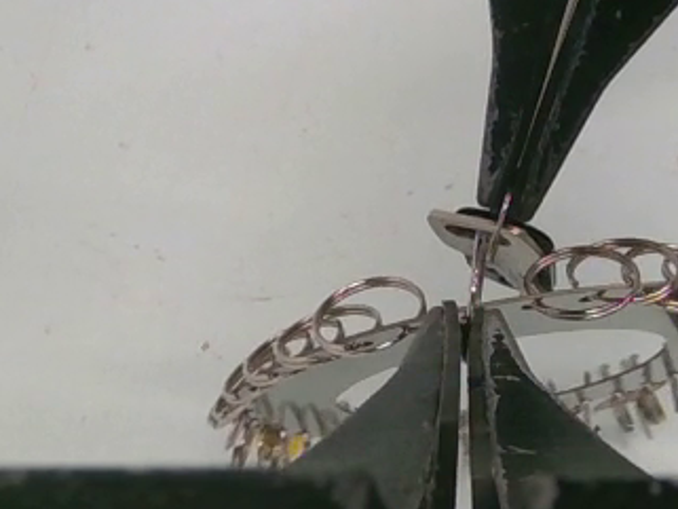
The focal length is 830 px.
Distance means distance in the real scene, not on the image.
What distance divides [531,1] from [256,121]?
0.364 m

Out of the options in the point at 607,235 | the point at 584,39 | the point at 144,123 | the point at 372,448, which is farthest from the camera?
the point at 144,123

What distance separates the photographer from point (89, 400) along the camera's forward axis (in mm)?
443

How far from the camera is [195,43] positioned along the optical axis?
511mm

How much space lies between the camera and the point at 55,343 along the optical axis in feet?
1.515

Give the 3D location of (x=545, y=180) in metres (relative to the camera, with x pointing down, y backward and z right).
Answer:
(-0.014, -0.153, 0.039)

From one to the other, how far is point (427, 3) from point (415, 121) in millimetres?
79

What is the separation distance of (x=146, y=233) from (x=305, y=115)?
4.24 inches

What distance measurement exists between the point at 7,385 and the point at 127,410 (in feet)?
0.232

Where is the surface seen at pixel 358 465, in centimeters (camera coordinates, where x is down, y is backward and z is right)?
(2.1, -8.2, 0.2)

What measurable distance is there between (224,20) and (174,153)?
0.091m

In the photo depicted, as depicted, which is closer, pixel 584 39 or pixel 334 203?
pixel 584 39

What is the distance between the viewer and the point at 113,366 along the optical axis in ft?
1.465

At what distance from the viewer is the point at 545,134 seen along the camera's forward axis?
0.143m

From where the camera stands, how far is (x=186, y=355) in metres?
0.438

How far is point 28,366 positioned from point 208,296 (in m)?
0.100

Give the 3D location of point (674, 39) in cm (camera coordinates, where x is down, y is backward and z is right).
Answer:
(-11.8, -42.5, 18.3)

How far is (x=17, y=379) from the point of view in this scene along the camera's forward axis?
0.459m

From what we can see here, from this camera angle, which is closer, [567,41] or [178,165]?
[567,41]

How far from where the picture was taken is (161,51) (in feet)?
1.691

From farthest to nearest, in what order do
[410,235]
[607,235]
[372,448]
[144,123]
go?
1. [144,123]
2. [410,235]
3. [607,235]
4. [372,448]

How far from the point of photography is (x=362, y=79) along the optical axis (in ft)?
1.537

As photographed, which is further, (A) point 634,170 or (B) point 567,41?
(A) point 634,170
